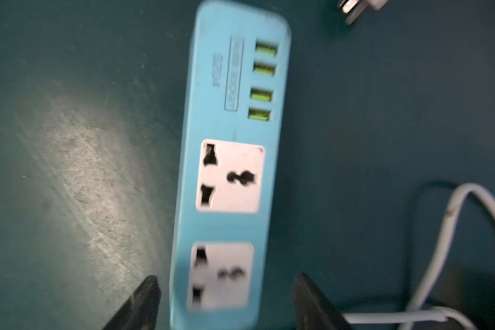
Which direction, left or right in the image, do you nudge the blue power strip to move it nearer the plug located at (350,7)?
right
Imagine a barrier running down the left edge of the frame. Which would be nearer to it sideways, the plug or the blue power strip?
the blue power strip
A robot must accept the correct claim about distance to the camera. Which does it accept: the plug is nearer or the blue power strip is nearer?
the blue power strip is nearer
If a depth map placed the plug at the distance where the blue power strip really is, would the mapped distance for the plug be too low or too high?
too low
